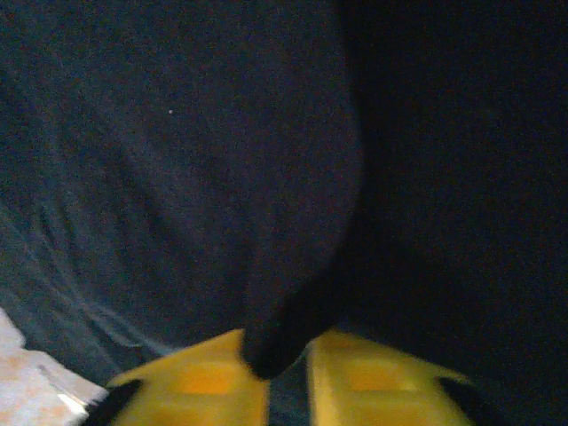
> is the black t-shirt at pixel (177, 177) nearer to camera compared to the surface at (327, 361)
nope
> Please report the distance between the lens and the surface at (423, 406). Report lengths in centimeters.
The surface at (423, 406) sits about 5.7 centimeters away.
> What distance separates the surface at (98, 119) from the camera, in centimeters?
That's 15.1 centimeters.
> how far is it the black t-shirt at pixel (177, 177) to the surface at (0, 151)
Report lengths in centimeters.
My estimate is 15.7 centimeters.
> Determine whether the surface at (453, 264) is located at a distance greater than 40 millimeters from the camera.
yep
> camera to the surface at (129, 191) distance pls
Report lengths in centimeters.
About 15.6 centimeters from the camera.
